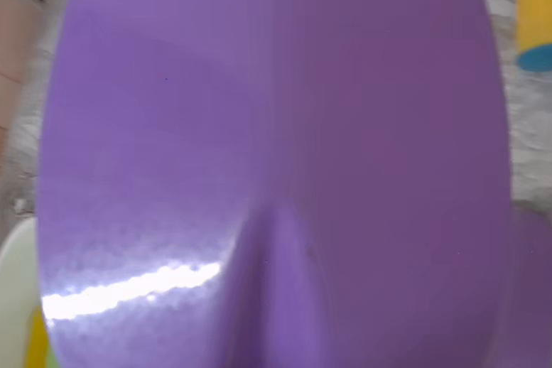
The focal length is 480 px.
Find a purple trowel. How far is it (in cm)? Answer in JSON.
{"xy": [276, 234], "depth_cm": 6.3}
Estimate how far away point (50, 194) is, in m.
0.071
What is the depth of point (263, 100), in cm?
6.0
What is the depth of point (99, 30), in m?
0.064
